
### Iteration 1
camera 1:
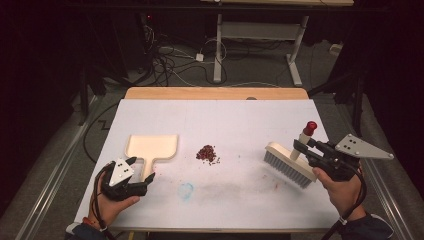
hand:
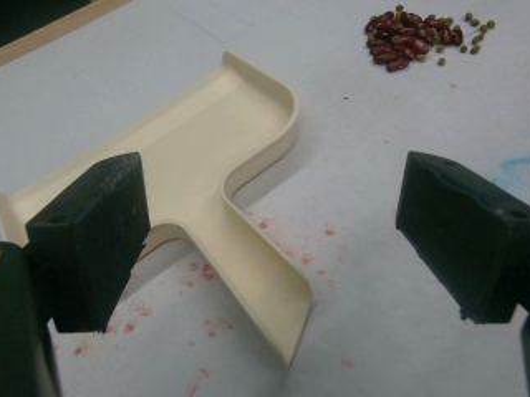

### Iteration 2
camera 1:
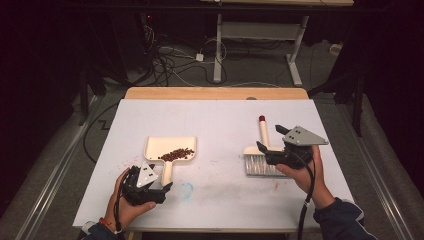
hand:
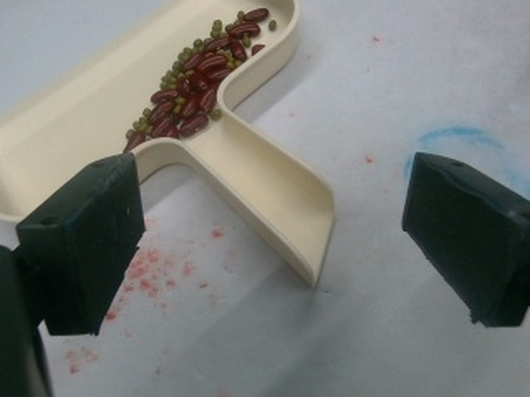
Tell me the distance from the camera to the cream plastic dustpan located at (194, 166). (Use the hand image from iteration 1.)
Estimated at 21.3 cm.

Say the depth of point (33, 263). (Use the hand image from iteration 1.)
I'd estimate 6.3 cm.

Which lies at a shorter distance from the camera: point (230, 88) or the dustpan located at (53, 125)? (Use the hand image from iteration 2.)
Point (230, 88).

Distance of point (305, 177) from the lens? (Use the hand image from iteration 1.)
It's roughly 19.5 cm from the lens.

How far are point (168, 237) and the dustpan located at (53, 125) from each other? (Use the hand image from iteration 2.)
Around 10.1 cm, point to point.

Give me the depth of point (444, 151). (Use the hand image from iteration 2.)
Somewhere near 14.7 cm.

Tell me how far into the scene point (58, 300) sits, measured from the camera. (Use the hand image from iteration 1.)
About 6.4 cm.

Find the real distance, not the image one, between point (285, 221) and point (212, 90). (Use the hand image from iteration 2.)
It comes to 7.9 cm.

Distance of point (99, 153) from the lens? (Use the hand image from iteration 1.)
Somewhere near 23.3 cm.

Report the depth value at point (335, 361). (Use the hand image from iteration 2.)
About 11.8 cm from the camera.

